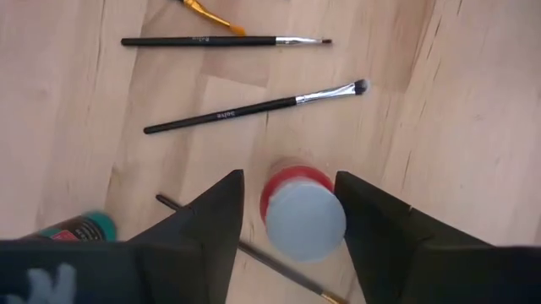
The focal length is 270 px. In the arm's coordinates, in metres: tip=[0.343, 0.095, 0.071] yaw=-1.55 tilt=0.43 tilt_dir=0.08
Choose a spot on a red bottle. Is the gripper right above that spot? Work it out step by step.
Red bottle: at (302, 210)
Going straight down, the gripper lands at: (294, 199)
Gap right in the picture ≈ 0.001 m
Gap up in the picture ≈ -0.001 m
Picture right, in the arm's axes = (cos(yaw), sin(yaw)) = (cos(-1.55), sin(-1.55)) = (0.021, -1.000)
Picture up, in the arm's axes = (-sin(yaw), cos(yaw)) = (1.000, 0.021)
Move = gap right × picture right + gap up × picture up = 0.001 × (0.021, -1.000) + (-0.001) × (1.000, 0.021) = (-0.001, -0.001) m
New position = tip + move = (0.343, 0.095) + (-0.001, -0.001) = (0.342, 0.094) m
Distance to move = √((-0.001)² + (-0.001)²) = 0.001 m
Lined up (within 0.02 m)? 0.001 < 0.02, so yes
